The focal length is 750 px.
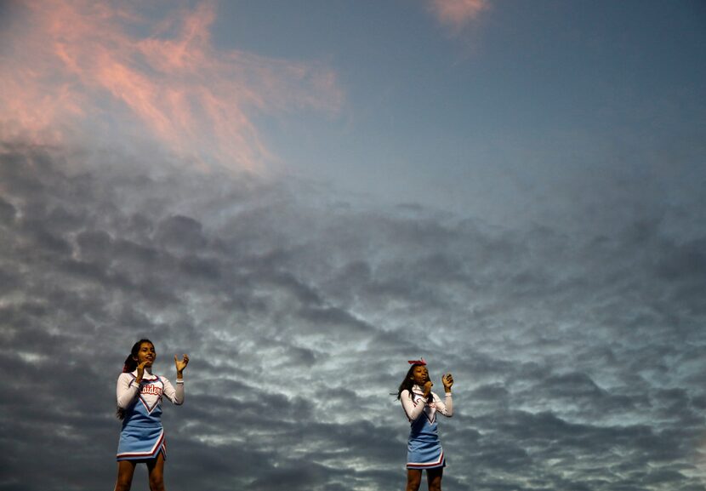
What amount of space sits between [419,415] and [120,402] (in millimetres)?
5938

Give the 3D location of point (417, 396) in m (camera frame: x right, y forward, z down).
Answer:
(1.33, 15.64, 3.14)

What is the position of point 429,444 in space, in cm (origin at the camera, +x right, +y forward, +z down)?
(156, 1524, 403)

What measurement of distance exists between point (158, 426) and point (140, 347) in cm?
145

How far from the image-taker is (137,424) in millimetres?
13211

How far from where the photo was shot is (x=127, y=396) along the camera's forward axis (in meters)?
13.1

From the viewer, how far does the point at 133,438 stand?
42.8 ft

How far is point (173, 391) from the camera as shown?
1376 centimetres

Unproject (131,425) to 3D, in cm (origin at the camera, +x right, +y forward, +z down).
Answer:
(-388, 1318, 316)

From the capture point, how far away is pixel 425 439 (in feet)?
50.2

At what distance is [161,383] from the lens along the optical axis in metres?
13.8

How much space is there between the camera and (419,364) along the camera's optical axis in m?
15.9

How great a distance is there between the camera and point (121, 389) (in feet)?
43.3

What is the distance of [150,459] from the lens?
12.9 m
